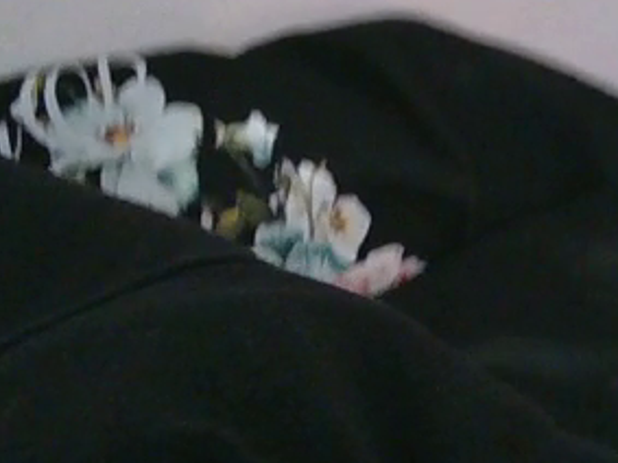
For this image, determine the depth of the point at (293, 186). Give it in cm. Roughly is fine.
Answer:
38
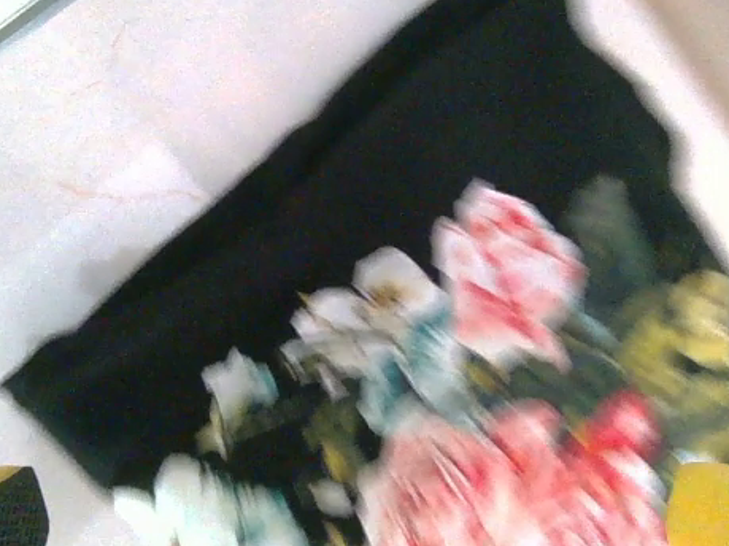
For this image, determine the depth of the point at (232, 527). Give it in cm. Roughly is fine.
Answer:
17
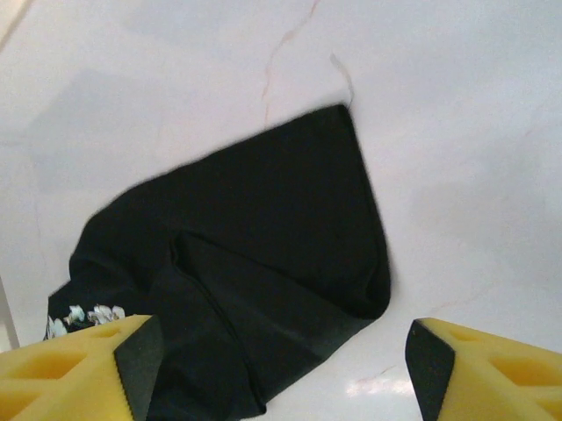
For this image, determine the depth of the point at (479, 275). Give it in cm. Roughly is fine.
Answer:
20
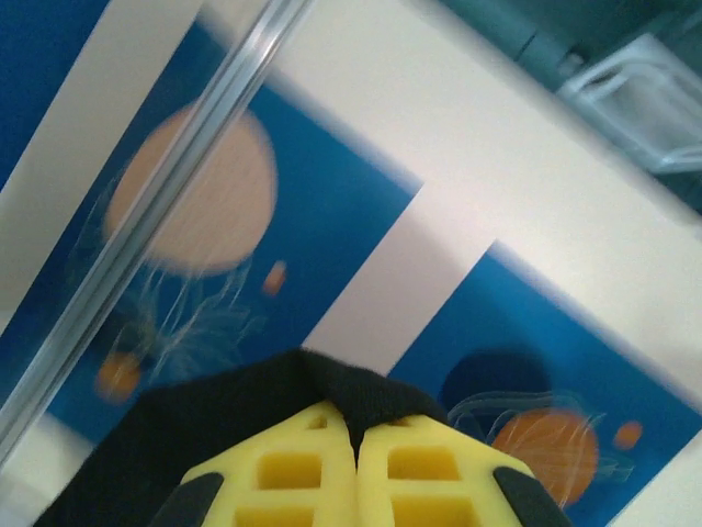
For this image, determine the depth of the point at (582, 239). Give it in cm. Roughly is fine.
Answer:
57
